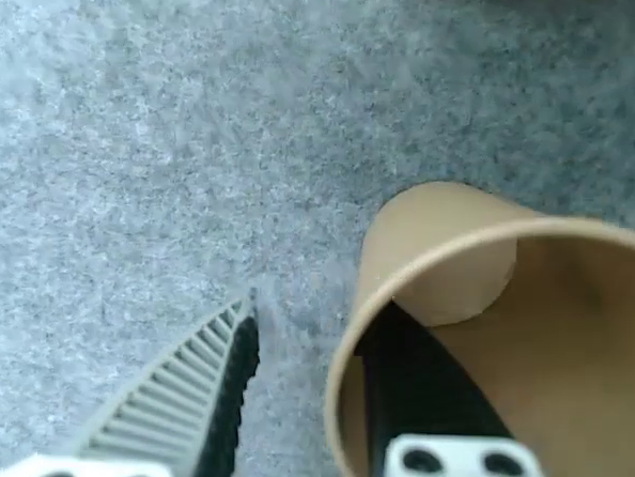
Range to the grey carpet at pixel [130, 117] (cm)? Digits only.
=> 17.2
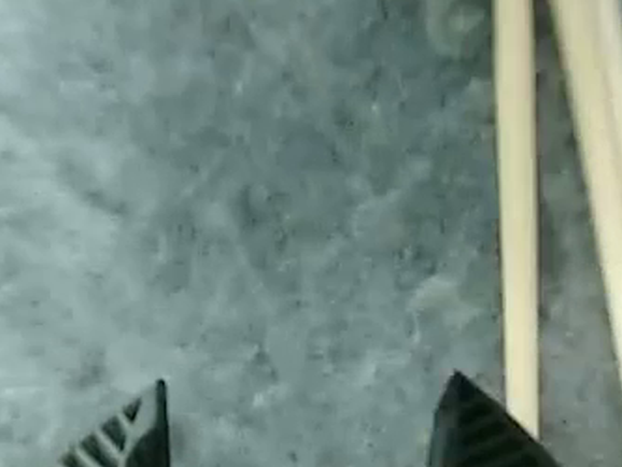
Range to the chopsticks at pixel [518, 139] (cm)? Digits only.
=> 13.3
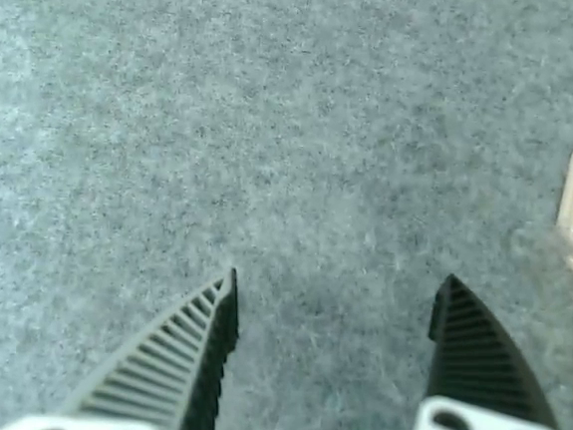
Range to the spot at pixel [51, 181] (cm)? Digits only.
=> 19.3
